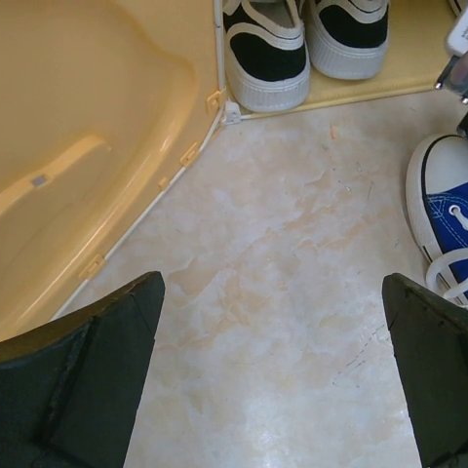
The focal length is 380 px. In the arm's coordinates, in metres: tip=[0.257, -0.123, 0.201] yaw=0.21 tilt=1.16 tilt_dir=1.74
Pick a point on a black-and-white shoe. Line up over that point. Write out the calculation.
Black-and-white shoe: pixel (267, 60)
Going straight down, the gripper lands at: (257, 319)
Error right in the picture ~ 0.003 m
Error up in the picture ~ 0.205 m
Picture right, in the arm's axes = (cos(yaw), sin(yaw)) = (cos(0.21), sin(0.21)) = (0.978, 0.208)
Picture up, in the arm's axes = (-sin(yaw), cos(yaw)) = (-0.208, 0.978)
Move = error right * picture right + error up * picture up = 0.003 * (0.978, 0.208) + 0.205 * (-0.208, 0.978) = (-0.040, 0.201) m
Goal = tip + move = (0.257, -0.123) + (-0.040, 0.201) = (0.217, 0.078) m
Distance to move = sqrt((-0.040)**2 + 0.201**2) = 0.205 m
Already lined up (within 0.02 m)? 0.205 >= 0.02, so no
